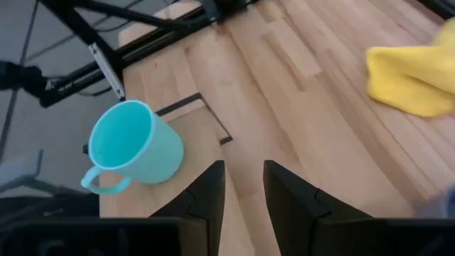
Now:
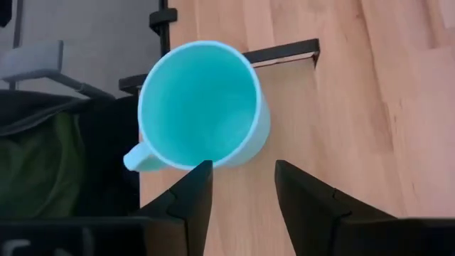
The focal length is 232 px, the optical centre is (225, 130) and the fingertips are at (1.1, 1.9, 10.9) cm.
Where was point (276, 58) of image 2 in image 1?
[176, 108]
